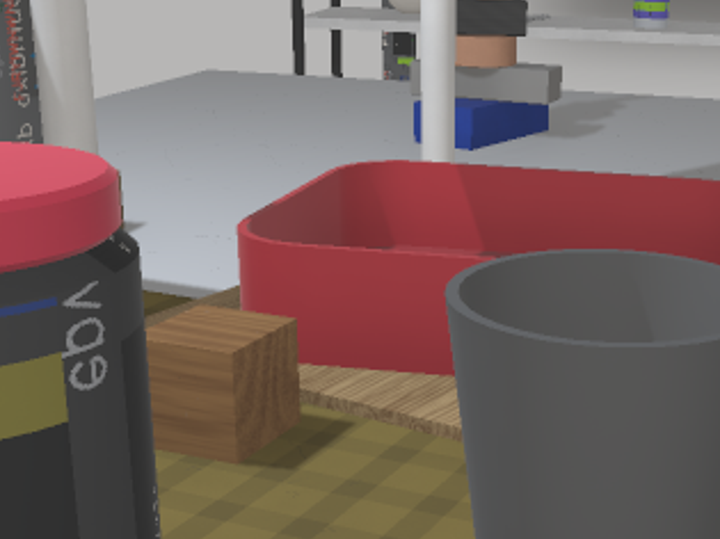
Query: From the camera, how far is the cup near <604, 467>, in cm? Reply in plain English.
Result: The cup near <604, 467> appears at a camera distance of 25.1 cm.
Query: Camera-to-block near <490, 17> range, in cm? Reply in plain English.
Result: Along the camera's viewing axis, the block near <490, 17> is 98.9 cm out.
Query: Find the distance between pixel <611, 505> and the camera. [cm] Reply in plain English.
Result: Pixel <611, 505> is at a depth of 25.4 cm.
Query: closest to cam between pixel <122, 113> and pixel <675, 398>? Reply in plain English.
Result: Between pixel <122, 113> and pixel <675, 398>, the one that comes first in depth is pixel <675, 398>.
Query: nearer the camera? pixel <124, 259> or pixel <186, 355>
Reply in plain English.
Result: Of pixel <186, 355> and pixel <124, 259>, the one nearer the lens is pixel <124, 259>.
